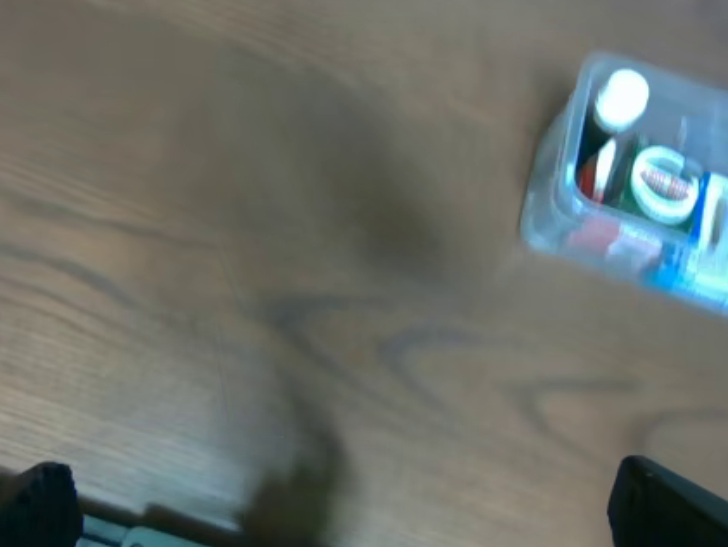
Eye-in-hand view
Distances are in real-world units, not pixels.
- Quick check: how far is the point at [467, 539] from the point at [680, 444]?
- Approximately 193 mm
- Please tell me whether the point at [210, 14] or the point at [467, 539] is farther from the camera.
- The point at [210, 14]
- Determine the distance from the point at [177, 350] to the point at [377, 289].
- Approximately 162 mm
- Roughly how far is the point at [210, 14] from the point at [185, 137] in the actual scene?
- Approximately 130 mm
- Would you say the point at [185, 137] sits under 320 mm away from the camera? (yes/no)
- No
